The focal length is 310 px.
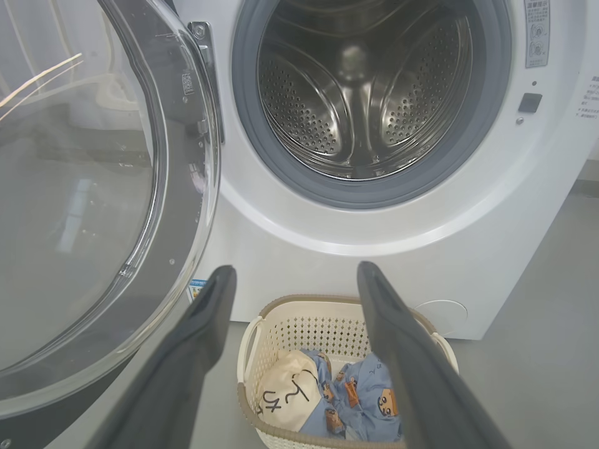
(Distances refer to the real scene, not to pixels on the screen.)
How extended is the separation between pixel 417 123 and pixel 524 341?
1.680ft

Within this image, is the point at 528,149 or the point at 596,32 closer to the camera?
the point at 596,32

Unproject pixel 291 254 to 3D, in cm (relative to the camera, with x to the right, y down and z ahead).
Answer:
(-1.4, 4.9, 50.1)

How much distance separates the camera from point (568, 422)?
0.48 m

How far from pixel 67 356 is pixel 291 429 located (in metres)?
0.33

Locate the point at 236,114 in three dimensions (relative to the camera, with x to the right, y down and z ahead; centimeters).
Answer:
(-8.1, -14.2, 39.3)

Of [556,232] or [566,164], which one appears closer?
[566,164]

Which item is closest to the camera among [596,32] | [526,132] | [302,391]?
[596,32]

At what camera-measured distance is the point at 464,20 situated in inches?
12.41

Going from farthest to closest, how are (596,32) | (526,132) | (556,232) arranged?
(556,232) → (526,132) → (596,32)

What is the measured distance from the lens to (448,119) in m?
0.39

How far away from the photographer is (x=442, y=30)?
1.107ft

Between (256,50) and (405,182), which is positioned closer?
(256,50)

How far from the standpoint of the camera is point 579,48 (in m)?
0.31

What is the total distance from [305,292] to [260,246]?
124 mm

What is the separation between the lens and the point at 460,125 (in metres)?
0.39

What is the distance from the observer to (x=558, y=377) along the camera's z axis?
540 millimetres

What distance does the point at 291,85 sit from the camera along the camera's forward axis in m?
0.40

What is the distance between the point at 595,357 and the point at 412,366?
0.78m

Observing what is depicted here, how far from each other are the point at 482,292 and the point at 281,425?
0.38 metres

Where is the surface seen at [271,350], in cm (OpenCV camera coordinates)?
(-4.8, 21.6, 53.1)

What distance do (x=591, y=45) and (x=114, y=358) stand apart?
0.51 m

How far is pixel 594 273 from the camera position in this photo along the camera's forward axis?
0.77 metres
